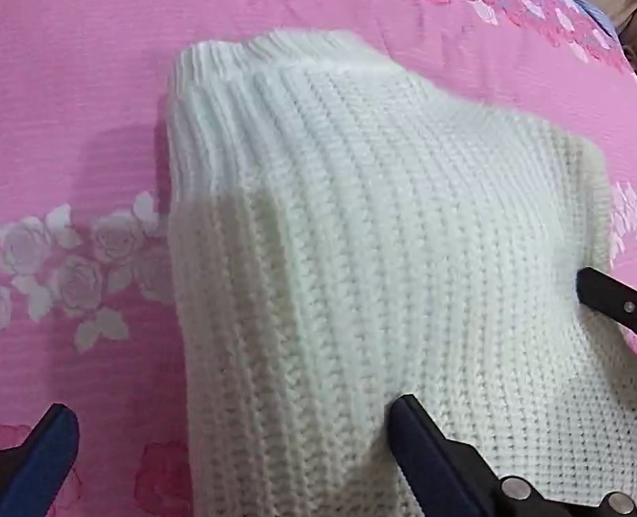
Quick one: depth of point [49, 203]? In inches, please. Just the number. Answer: 5.9
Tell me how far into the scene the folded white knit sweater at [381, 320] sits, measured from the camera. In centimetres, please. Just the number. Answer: 11.2
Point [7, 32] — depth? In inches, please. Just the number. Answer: 6.5
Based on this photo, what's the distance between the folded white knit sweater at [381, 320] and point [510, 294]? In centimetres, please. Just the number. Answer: 5.3
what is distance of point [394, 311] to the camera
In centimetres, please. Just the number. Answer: 11.3
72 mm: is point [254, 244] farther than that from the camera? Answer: Yep
